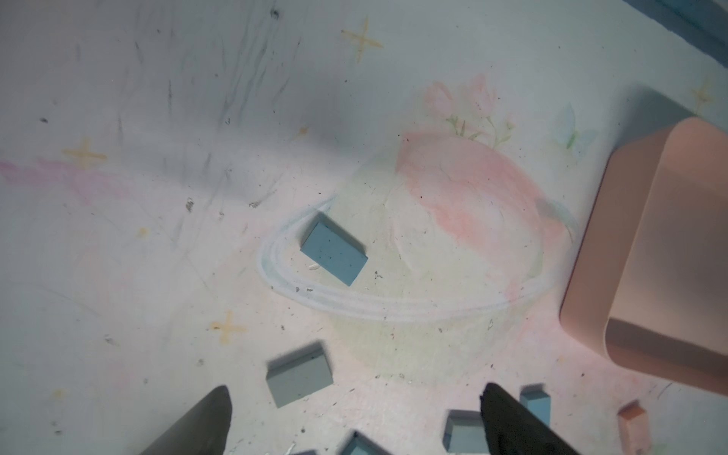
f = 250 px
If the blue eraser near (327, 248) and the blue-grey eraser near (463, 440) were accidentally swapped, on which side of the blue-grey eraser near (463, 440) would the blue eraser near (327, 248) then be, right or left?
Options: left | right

right

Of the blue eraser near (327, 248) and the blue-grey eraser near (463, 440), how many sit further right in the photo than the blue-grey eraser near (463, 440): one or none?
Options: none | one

none

